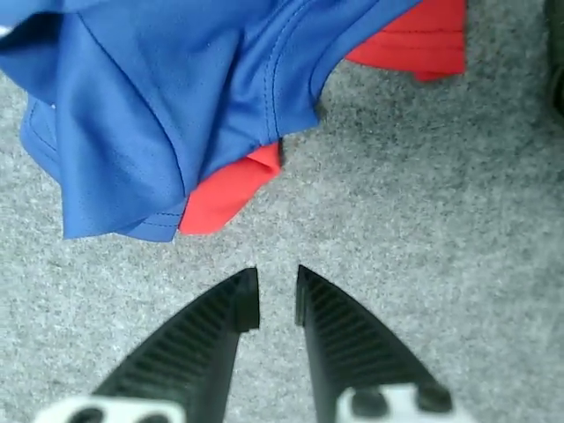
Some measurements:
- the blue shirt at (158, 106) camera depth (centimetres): 14.8
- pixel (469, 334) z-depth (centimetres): 20.2
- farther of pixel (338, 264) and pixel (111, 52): pixel (338, 264)
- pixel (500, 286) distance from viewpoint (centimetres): 19.4
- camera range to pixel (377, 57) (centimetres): 17.0
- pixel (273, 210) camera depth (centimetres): 20.4
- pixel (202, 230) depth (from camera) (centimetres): 20.2
